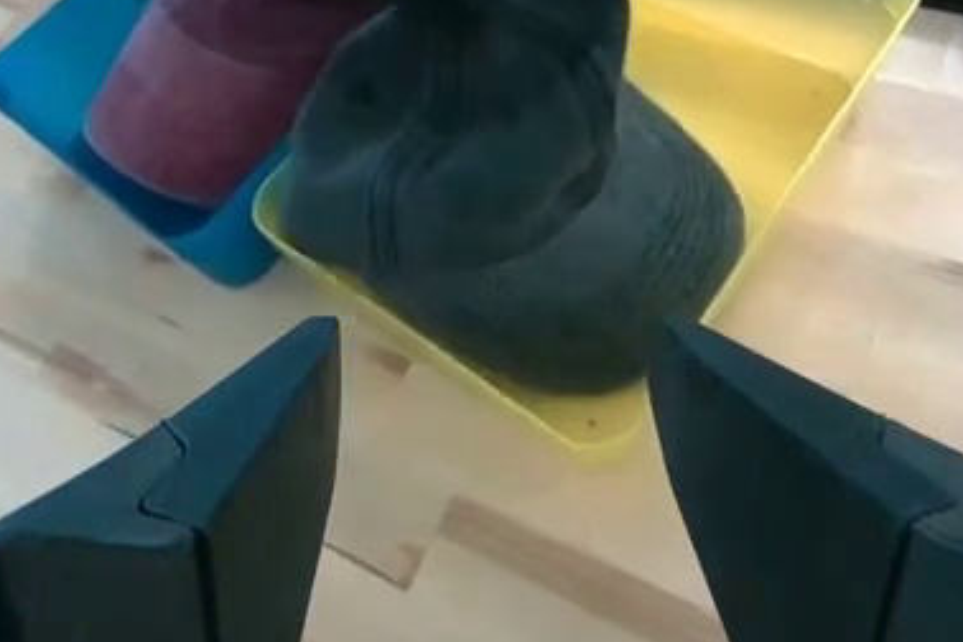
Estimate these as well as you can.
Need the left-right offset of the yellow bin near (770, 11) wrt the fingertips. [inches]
6 in right.
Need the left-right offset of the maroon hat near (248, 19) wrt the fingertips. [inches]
4 in left.
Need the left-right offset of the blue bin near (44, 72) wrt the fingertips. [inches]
9 in left.
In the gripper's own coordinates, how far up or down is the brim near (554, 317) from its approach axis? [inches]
4 in down.
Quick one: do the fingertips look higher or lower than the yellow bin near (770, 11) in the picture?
Lower.
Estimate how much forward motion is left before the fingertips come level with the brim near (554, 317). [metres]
0.19 m.
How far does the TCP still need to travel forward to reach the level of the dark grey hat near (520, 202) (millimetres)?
191 mm.
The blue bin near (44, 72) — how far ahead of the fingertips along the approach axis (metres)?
0.36 m.
